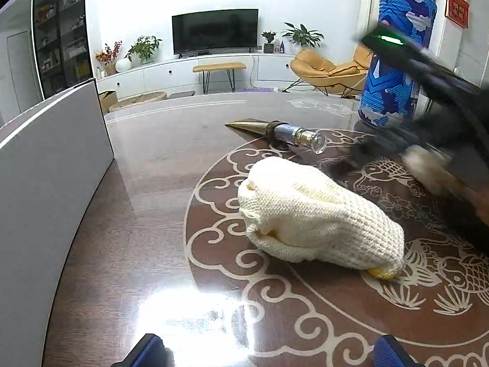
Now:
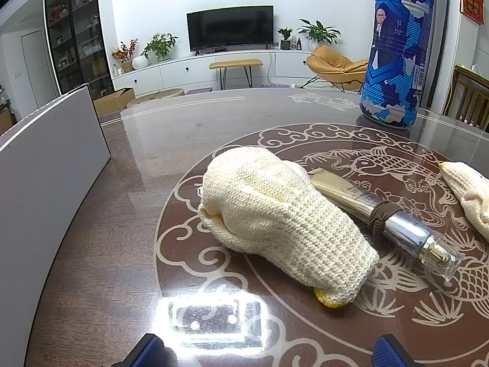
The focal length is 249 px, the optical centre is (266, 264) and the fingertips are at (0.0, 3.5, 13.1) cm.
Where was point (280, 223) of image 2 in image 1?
[346, 224]
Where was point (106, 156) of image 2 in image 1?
[110, 157]
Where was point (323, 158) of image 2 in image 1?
[335, 164]
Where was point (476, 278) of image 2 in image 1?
[478, 272]
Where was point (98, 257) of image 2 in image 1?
[118, 262]
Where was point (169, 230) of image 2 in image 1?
[198, 233]
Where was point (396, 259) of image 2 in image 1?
[413, 258]
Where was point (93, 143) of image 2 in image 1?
[98, 143]
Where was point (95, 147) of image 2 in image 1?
[100, 147]
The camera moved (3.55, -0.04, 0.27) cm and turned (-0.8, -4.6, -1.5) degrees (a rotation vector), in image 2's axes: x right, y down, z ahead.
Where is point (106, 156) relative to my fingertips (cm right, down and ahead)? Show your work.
Match in image 1: (110, 157)
Lens distortion: too large to triangulate
Depth by eye ≈ 22.7 cm
Right of the camera ≈ -18.8 cm
Down from the camera ≈ -12.6 cm
From the fingertips = (right, down, depth) − fingertips = (-18.8, -12.6, 22.7) − (0.0, 3.5, 13.1) = (-18.8, -16.1, 9.6) cm
Would closing now pinch that exact spot? no
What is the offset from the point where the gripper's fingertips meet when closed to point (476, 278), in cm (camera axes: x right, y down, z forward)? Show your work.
Match in image 1: (478, 272)
Lens distortion: too large to triangulate
Depth by eye ≈ 13.8 cm
Right of the camera ≈ 15.9 cm
Down from the camera ≈ 1.0 cm
From the fingertips = (right, down, depth) − fingertips = (15.9, 1.0, 13.8) − (0.0, 3.5, 13.1) = (15.9, -2.5, 0.7) cm
Would closing now pinch that exact spot? no
